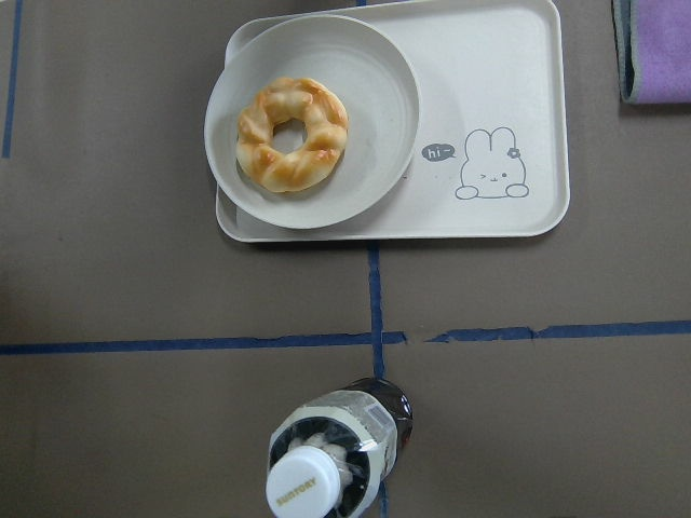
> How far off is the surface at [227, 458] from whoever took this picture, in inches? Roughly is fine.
~17 inches
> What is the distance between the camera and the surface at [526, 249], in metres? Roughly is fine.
~0.41 metres
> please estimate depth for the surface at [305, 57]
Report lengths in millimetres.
~474 millimetres
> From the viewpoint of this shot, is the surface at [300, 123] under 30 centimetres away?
no
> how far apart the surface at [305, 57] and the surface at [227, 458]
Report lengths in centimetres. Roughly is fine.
~37 centimetres
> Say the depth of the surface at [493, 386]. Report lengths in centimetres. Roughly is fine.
~40 centimetres
